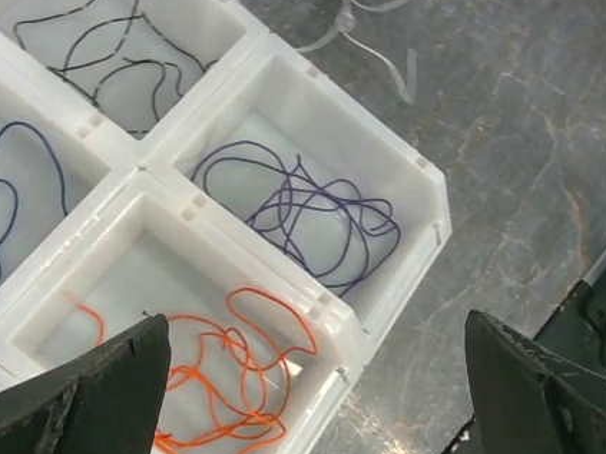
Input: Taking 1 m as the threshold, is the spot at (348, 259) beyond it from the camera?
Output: Nope.
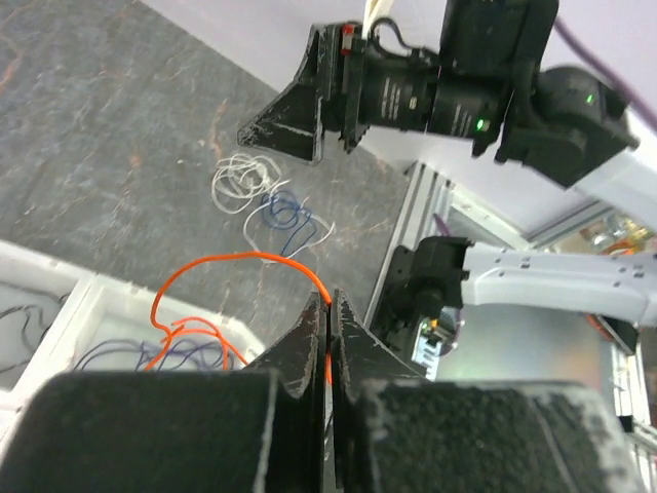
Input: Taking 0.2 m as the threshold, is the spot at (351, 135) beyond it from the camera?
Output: Yep.
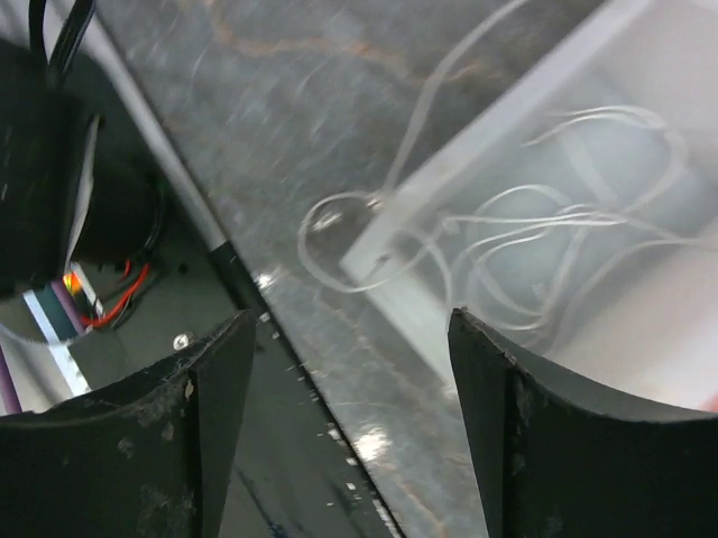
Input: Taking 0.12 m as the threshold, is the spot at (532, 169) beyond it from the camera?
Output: Yep.
